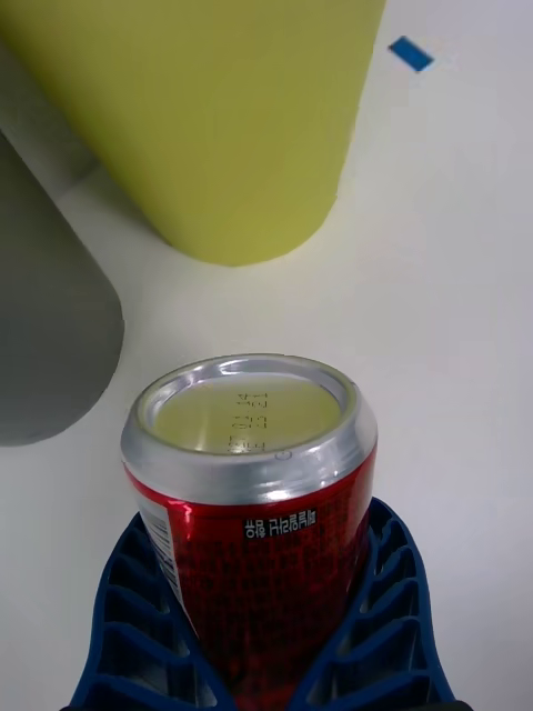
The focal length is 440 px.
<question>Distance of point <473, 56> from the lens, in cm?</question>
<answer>33.1cm</answer>
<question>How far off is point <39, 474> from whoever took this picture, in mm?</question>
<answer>295mm</answer>
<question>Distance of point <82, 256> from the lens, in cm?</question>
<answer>25.3cm</answer>
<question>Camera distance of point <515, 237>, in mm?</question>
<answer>292mm</answer>
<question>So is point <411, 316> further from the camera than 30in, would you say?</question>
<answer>no</answer>
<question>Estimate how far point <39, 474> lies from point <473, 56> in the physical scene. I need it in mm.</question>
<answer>443mm</answer>
